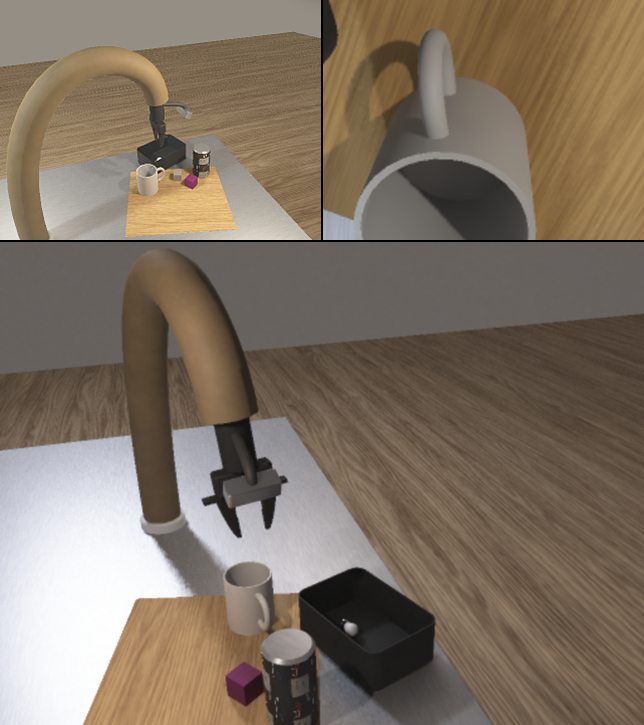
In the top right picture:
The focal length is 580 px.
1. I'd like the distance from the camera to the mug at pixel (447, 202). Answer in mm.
323 millimeters
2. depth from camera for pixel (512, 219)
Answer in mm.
278 millimeters
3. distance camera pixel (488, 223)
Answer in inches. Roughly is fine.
12 inches
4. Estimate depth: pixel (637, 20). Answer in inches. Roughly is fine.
11 inches
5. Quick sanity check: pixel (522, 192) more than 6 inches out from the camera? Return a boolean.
True
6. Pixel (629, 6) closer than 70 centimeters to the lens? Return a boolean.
True
